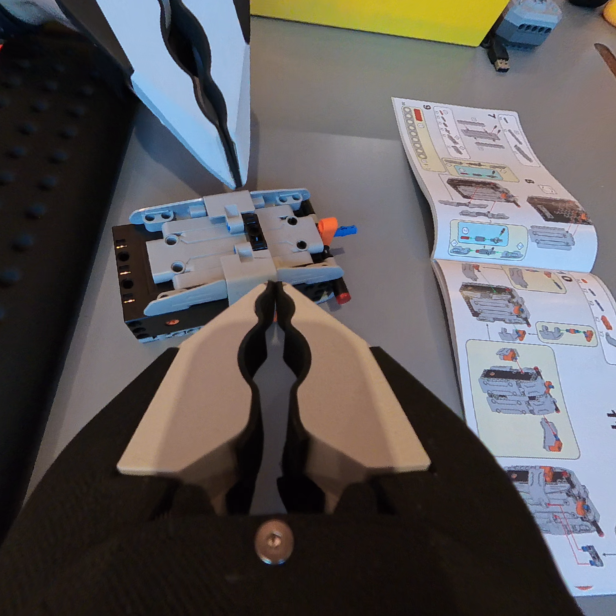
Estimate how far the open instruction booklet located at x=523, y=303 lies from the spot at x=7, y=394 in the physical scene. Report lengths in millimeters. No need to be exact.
292

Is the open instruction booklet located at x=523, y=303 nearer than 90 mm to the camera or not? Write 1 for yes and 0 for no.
0

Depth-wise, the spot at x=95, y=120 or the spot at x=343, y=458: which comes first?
spot at x=343, y=458

